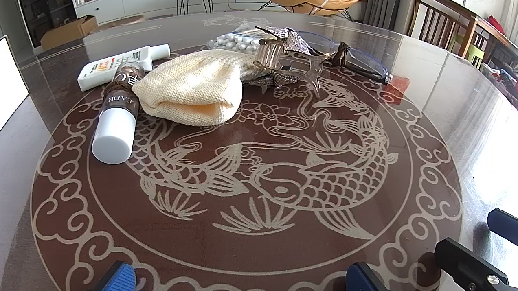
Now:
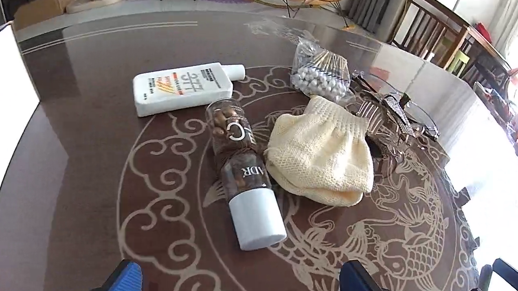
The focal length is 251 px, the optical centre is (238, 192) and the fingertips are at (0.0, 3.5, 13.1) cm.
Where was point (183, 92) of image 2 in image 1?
[111, 68]
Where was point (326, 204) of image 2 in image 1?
[187, 123]
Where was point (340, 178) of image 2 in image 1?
[184, 90]
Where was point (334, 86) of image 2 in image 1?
[249, 43]
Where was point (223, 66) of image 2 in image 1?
[151, 47]
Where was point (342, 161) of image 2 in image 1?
[194, 79]
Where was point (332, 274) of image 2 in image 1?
[181, 188]
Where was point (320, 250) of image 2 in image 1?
[175, 166]
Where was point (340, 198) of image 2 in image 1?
[198, 115]
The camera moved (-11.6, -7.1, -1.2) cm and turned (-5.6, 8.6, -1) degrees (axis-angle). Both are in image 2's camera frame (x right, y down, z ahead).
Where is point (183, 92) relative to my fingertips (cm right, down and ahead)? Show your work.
Same point in image 1: (111, 68)
Lens distortion: too large to triangulate
Depth ≈ 19.4 cm
Right of the camera ≈ -4.6 cm
Down from the camera ≈ -8.3 cm
From the fingertips = (right, down, depth) - fingertips = (-4.6, -8.3, 19.4) - (0.0, 3.5, 13.1) = (-4.6, -11.8, 6.3) cm
Between the fingers? no
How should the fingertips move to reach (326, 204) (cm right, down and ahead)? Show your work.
Same point in image 1: (187, 123)
Lens distortion: small
Corrected for the turn = (187, 123) rotated by (5.6, -8.6, 1) degrees = (145, 91)
Disparity in x = 145 - 326 = -181 px
Pixels from centre = 145 - 238 = -93 px
Depth = (focal length · move right - pixels from centre · move ahead) / disparity = (251 · (-11.6) - (-93) · (-1.2)) / (-181) = (-2911.6 - 111.6) / (-181) = -3023.2 / (-181) = 16.7 cm
Right of the camera ≈ 6.2 cm
Down from the camera ≈ 0.8 cm
From the fingertips = (right, down, depth) - fingertips = (6.2, 0.8, 16.7) - (0.0, 3.5, 13.1) = (6.2, -2.7, 3.6) cm
Between the fingers? no
